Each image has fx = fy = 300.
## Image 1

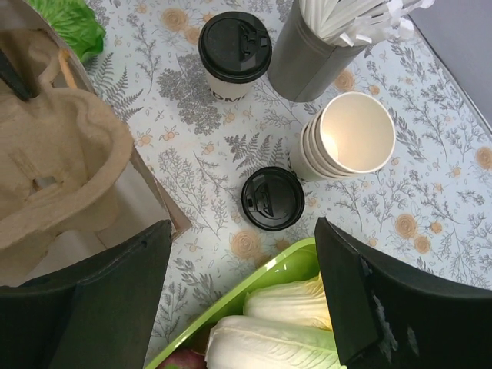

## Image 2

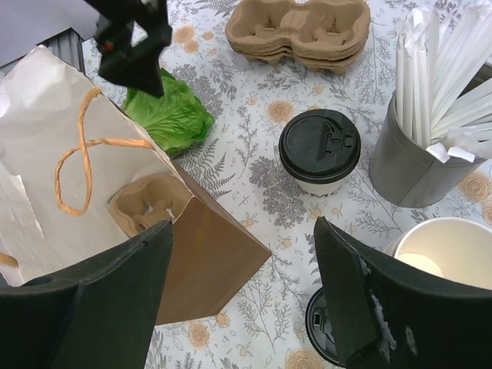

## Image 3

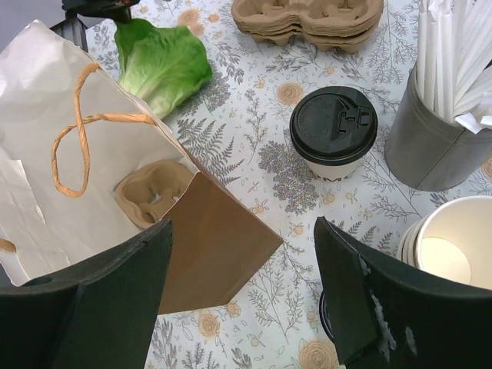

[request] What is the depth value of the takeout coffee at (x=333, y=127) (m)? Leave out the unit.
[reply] 0.306
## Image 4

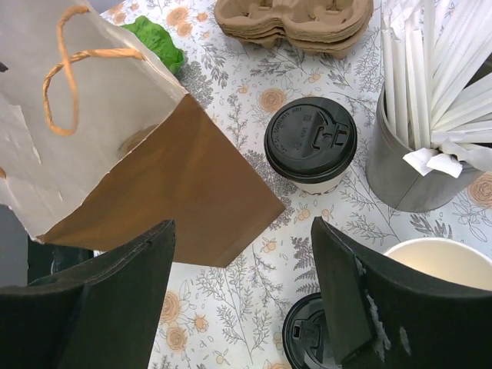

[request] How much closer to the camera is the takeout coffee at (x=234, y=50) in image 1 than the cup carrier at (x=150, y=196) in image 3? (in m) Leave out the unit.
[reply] 0.095
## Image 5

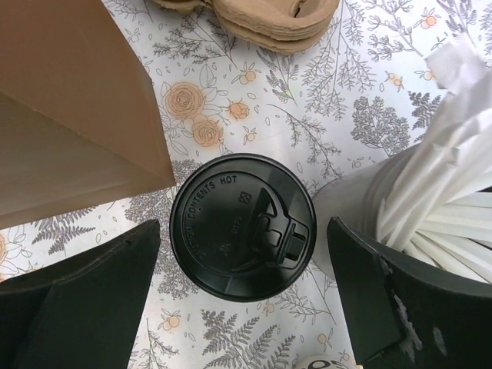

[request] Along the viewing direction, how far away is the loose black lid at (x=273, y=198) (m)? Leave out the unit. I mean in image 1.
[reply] 0.441
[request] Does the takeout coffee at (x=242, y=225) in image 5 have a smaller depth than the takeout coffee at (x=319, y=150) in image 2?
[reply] yes
